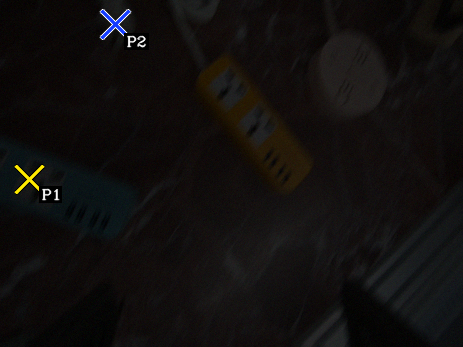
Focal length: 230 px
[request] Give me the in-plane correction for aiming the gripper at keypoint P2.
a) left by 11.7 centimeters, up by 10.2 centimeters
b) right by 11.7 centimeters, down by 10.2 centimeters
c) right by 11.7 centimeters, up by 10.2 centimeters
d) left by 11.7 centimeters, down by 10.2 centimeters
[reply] a) left by 11.7 centimeters, up by 10.2 centimeters
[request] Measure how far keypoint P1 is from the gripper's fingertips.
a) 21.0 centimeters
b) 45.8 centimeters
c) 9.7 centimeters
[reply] a) 21.0 centimeters
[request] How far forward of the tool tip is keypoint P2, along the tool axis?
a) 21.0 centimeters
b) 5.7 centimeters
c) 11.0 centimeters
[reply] a) 21.0 centimeters
